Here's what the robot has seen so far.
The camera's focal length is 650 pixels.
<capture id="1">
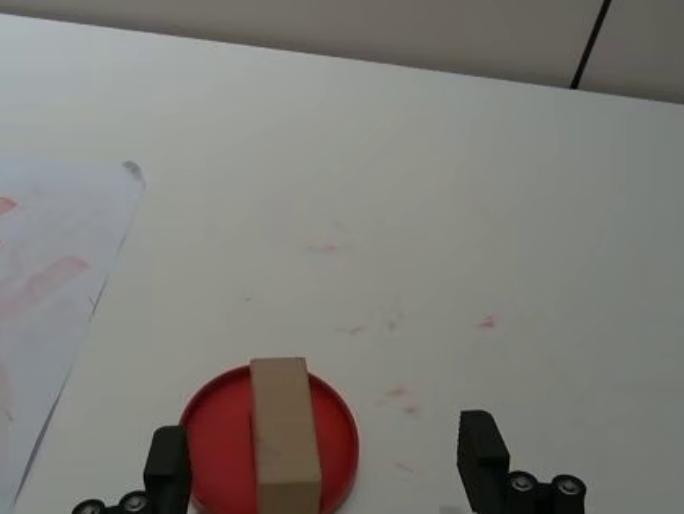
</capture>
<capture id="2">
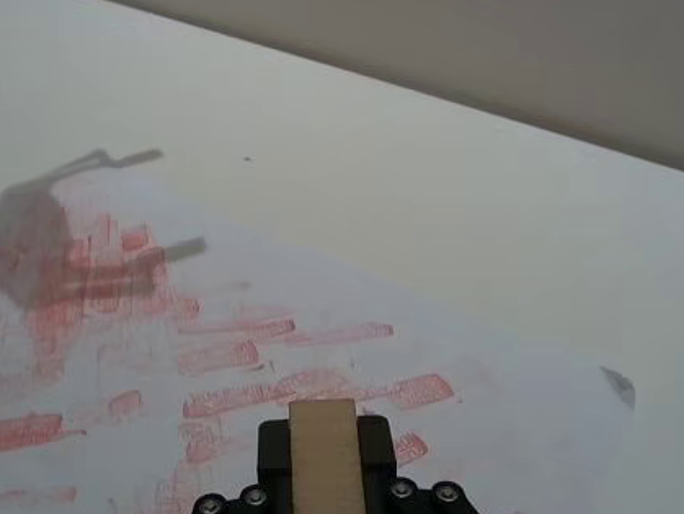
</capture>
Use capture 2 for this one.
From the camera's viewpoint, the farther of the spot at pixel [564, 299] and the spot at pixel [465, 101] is the spot at pixel [465, 101].
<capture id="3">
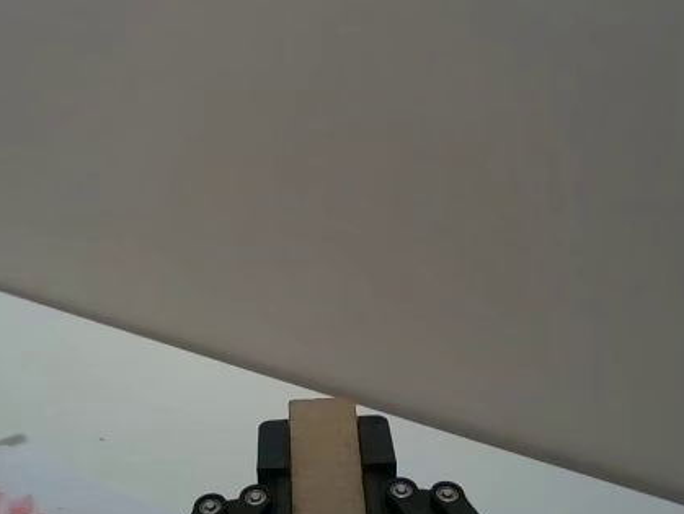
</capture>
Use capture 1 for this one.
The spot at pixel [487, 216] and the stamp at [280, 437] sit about 18.9 cm from each other.
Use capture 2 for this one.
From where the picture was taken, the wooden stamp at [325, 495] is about 14.5 cm away.
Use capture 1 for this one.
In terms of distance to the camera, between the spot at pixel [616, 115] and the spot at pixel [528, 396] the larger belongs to the spot at pixel [616, 115].
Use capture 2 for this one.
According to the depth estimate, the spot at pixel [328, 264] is 28.3 cm from the camera.
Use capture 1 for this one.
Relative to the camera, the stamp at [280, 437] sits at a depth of 19.5 cm.
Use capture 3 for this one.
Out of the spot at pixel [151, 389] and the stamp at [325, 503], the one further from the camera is the spot at pixel [151, 389].
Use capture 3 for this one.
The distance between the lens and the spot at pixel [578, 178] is 33.2 cm.
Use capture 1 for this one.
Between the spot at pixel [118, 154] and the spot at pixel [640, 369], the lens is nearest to the spot at pixel [640, 369].
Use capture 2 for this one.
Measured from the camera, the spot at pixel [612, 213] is 29.5 cm away.
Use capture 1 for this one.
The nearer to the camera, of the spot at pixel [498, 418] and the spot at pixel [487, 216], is the spot at pixel [498, 418].
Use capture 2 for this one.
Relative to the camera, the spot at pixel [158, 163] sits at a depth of 34.2 cm.
